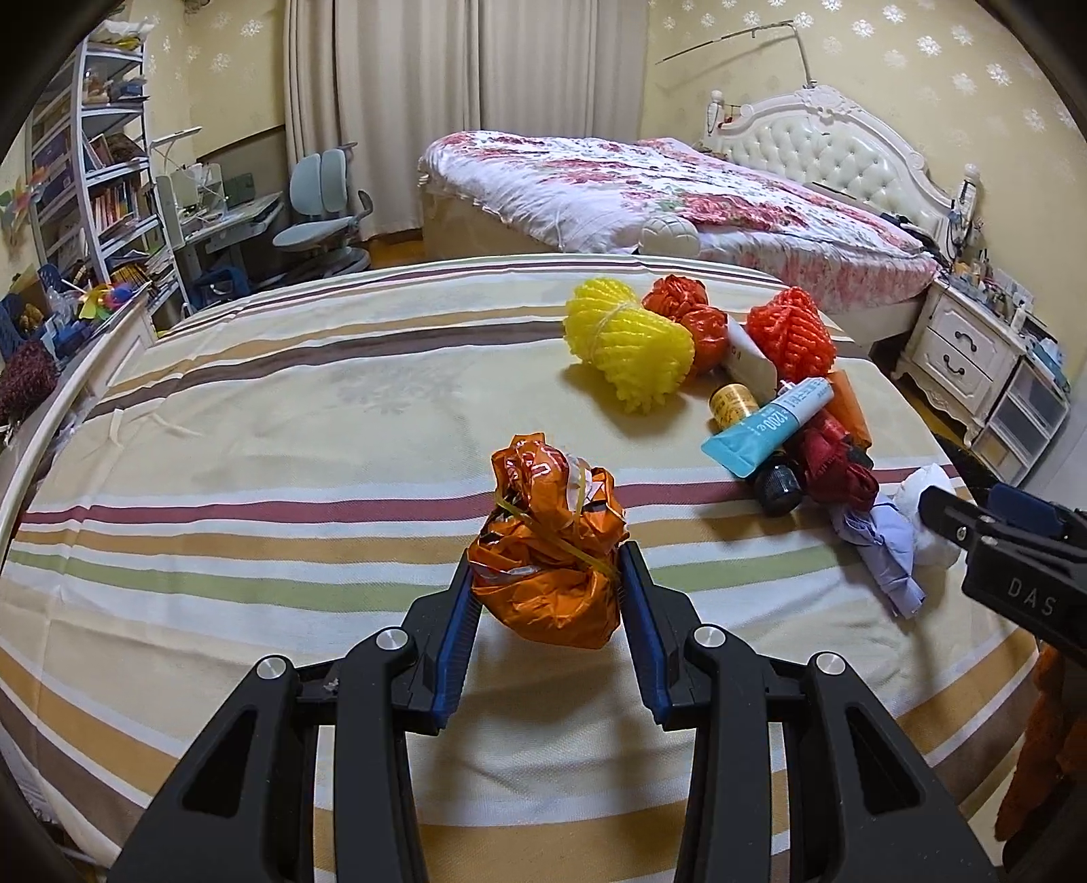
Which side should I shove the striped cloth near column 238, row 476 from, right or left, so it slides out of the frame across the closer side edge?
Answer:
right
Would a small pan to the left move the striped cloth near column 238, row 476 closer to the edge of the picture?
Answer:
no
